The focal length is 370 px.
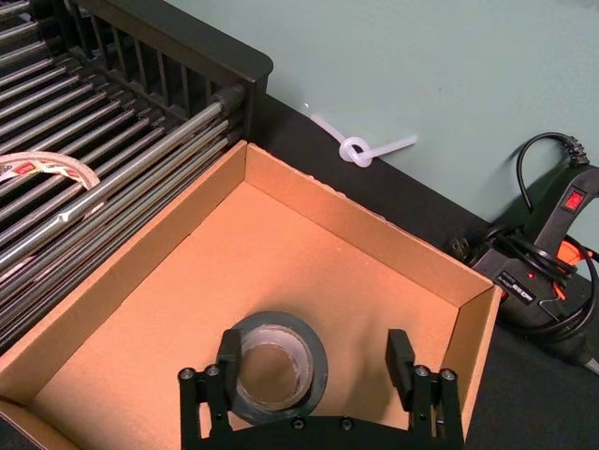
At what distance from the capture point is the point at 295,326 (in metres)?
0.200

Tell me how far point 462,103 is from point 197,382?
244 mm

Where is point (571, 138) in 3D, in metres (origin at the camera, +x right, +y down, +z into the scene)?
(0.173, -0.059, 0.234)

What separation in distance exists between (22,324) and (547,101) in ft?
1.053

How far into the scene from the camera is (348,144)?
31.7 centimetres

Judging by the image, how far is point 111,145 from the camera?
28.2 centimetres

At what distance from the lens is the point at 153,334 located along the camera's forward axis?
217 millimetres

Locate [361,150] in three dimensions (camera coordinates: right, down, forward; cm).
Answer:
(5.3, -7.1, 32.8)

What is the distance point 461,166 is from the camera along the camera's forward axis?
0.291 meters

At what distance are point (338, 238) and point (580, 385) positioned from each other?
7.48 inches

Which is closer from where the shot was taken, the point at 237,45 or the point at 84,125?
the point at 237,45

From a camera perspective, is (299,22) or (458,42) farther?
(299,22)

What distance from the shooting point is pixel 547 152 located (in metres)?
0.247

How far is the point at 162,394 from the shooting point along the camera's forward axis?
201mm

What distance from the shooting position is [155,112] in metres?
0.304

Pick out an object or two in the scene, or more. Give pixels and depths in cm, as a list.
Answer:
- silver tape [274, 368]: 21.8 cm

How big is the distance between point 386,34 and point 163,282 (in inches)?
9.01

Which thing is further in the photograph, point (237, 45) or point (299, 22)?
point (299, 22)
